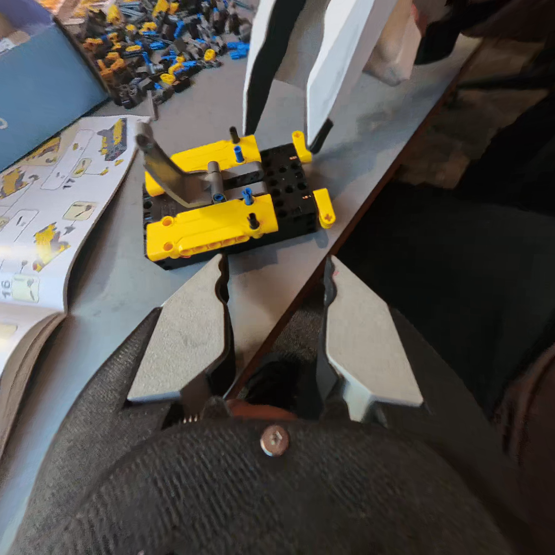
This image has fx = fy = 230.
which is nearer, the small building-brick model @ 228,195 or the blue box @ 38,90 small building-brick model
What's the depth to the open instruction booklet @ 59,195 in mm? 187
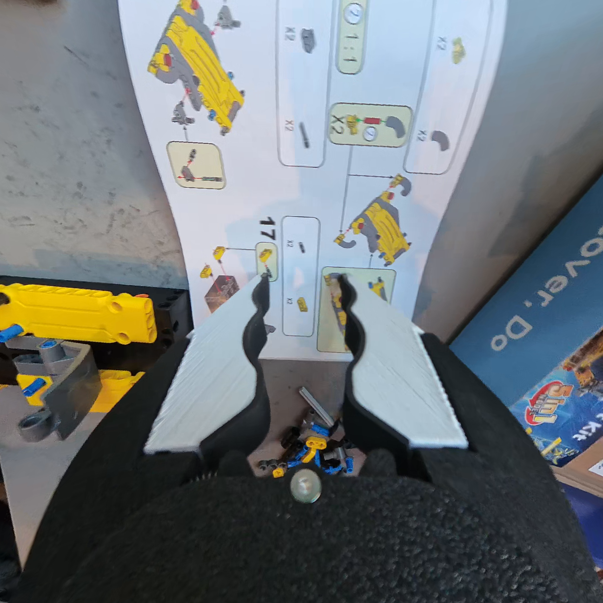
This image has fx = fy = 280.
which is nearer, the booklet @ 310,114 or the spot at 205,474 spot at 205,474
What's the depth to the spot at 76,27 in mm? 113
